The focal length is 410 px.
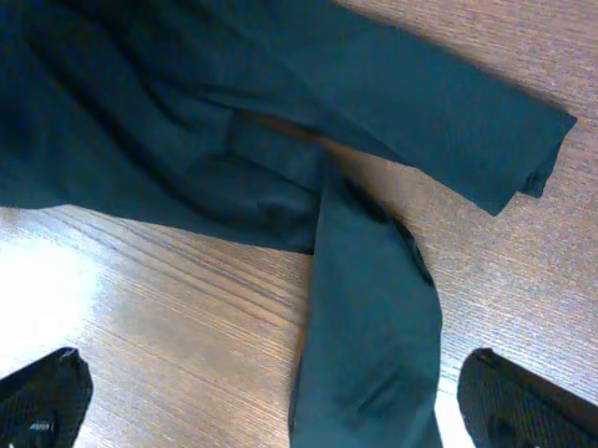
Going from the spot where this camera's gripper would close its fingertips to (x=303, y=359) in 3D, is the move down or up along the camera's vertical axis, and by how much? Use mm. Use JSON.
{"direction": "down", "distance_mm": 66}

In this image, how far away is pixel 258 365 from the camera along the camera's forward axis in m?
0.31

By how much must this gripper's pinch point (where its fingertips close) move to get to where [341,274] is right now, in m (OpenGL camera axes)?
(0.036, -0.001, -0.192)

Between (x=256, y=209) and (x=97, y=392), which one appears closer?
(x=256, y=209)

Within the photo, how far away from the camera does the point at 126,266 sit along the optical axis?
0.33 meters

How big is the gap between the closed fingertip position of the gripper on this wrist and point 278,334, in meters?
0.22

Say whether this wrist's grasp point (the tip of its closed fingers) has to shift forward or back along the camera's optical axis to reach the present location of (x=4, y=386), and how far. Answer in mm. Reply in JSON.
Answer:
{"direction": "back", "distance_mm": 27}

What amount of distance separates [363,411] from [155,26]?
1.083ft

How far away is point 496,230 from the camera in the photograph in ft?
0.91

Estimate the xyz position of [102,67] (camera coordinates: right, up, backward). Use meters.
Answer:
(-0.160, 0.128, -0.318)

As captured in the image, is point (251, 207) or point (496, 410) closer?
point (496, 410)

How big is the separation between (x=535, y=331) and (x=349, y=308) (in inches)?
4.79

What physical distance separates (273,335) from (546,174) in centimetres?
21.7

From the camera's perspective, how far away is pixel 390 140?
0.928 feet

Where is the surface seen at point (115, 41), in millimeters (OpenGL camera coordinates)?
(-149, 148, -316)

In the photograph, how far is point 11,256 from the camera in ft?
1.16

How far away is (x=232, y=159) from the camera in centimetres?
30.5

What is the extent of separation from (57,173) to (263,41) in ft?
0.66

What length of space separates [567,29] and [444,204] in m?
0.13

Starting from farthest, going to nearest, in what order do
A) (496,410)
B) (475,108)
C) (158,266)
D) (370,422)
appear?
(158,266) → (370,422) → (475,108) → (496,410)

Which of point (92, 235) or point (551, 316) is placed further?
point (92, 235)

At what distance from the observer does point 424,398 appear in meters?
0.28

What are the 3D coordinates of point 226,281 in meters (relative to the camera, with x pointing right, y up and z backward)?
(-0.058, -0.045, -0.315)

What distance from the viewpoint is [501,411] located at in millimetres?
83

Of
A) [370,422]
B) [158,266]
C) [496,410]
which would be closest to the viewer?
[496,410]

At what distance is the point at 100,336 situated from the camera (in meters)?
0.34

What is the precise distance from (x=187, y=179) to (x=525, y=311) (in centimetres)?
25.6
